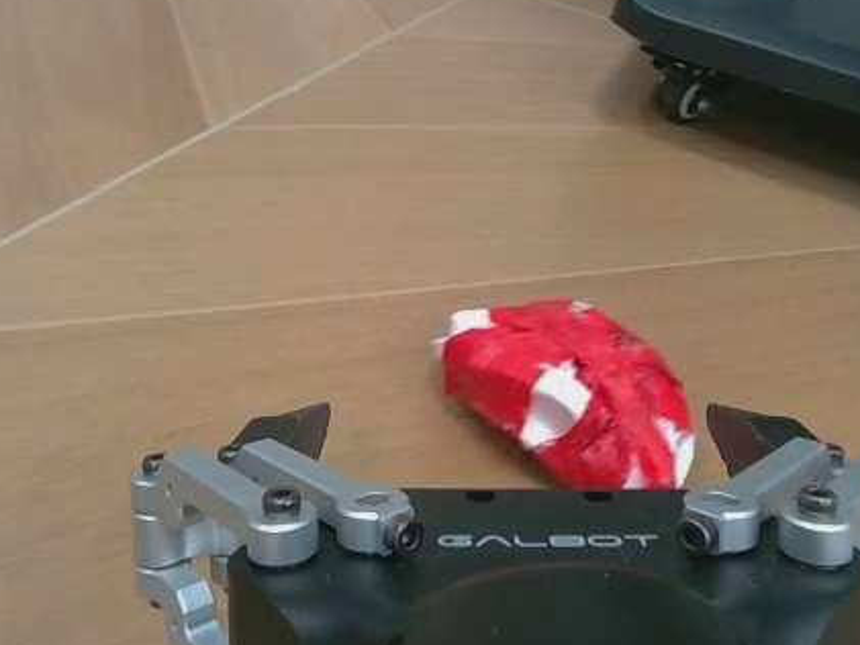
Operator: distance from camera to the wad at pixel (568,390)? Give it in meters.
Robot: Roughly 0.240 meters.
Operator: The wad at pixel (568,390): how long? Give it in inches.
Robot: Roughly 3.5 inches.
